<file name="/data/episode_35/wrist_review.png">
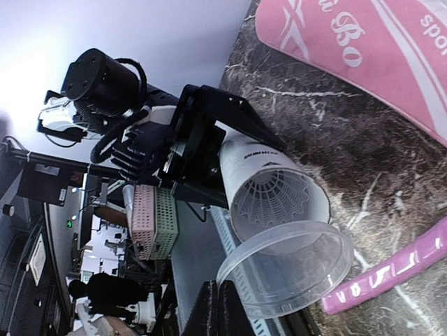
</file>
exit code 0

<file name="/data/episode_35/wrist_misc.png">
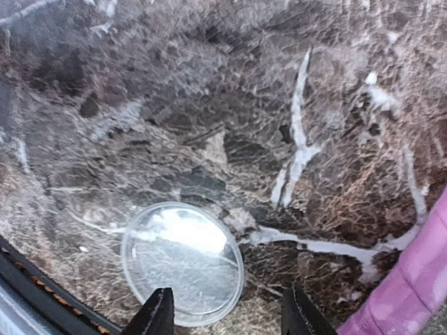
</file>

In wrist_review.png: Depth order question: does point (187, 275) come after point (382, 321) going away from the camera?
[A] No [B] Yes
[B] Yes
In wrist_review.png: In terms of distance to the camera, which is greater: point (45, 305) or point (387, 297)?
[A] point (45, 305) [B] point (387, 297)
[A] point (45, 305)
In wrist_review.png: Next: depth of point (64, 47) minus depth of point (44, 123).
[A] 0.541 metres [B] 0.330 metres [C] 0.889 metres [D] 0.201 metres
[D] 0.201 metres
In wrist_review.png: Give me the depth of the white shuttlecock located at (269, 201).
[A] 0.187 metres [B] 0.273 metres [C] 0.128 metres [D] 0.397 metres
[A] 0.187 metres
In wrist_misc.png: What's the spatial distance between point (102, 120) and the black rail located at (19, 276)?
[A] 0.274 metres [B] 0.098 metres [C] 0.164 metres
[C] 0.164 metres
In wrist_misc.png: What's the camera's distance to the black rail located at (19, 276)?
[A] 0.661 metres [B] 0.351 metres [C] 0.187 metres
[C] 0.187 metres
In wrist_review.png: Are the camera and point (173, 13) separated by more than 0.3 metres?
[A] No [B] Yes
[B] Yes
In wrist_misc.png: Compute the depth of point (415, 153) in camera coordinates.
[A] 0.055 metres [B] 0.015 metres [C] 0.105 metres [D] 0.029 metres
[C] 0.105 metres
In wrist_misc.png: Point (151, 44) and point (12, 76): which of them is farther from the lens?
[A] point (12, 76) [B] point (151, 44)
[A] point (12, 76)
